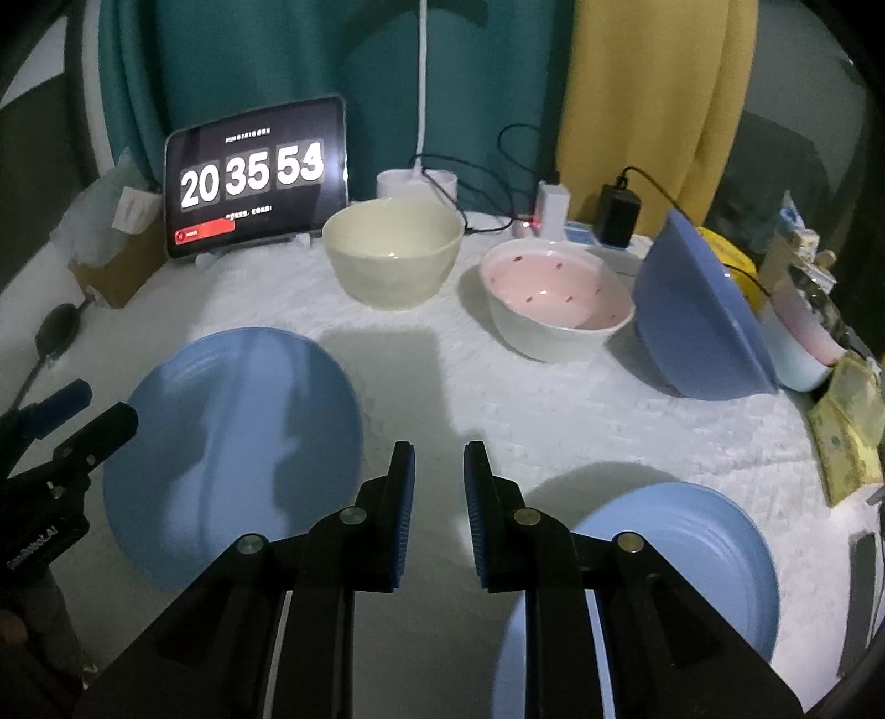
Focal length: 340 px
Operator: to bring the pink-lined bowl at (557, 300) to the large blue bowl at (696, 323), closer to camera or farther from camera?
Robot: Closer
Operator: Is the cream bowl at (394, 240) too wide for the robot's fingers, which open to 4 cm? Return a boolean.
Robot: True
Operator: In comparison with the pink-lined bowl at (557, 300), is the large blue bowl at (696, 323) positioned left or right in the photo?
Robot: Right
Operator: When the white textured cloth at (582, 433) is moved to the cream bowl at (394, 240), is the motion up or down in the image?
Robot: Up
